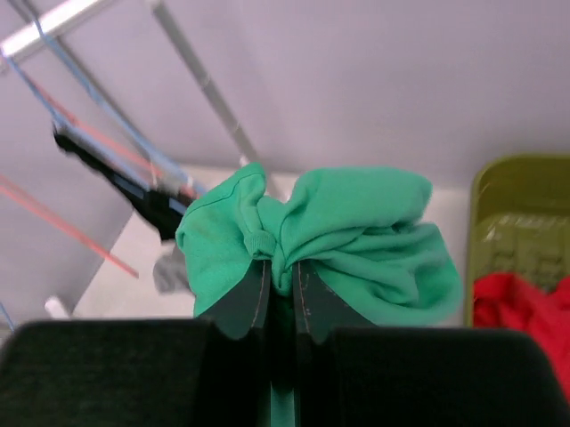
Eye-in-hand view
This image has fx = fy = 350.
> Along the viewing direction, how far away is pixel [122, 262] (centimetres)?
82.9
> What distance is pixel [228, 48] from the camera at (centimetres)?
62.1
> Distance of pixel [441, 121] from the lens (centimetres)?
60.7
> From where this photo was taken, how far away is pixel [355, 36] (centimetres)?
52.9
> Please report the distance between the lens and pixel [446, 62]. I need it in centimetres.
52.0
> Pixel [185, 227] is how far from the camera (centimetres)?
14.7
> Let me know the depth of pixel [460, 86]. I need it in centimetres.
54.4
